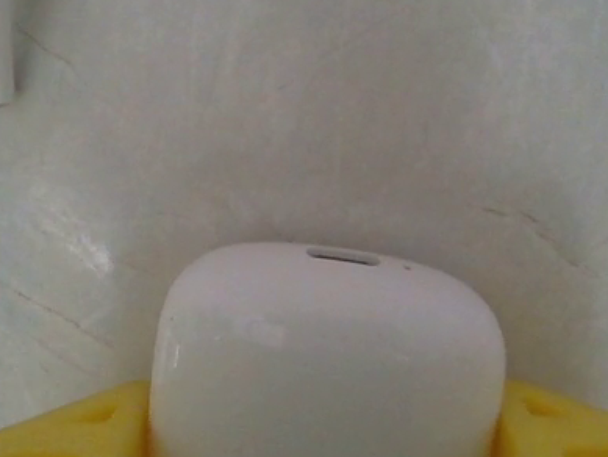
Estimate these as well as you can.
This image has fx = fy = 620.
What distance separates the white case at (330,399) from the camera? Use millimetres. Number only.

72

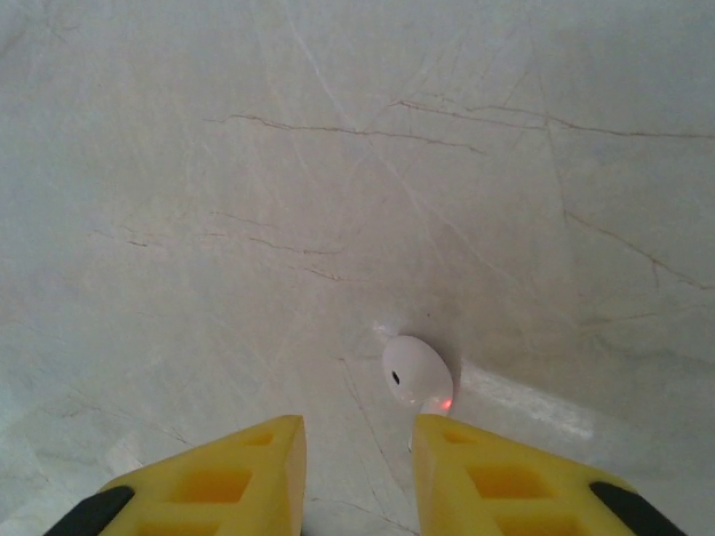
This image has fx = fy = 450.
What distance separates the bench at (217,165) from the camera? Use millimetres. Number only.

121

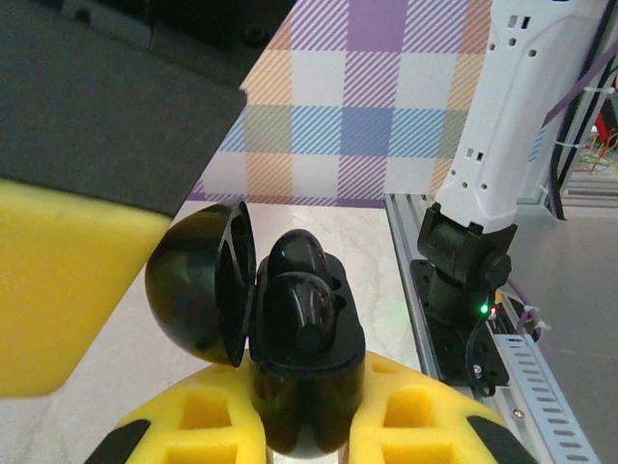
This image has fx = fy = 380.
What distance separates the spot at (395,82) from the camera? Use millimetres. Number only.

623

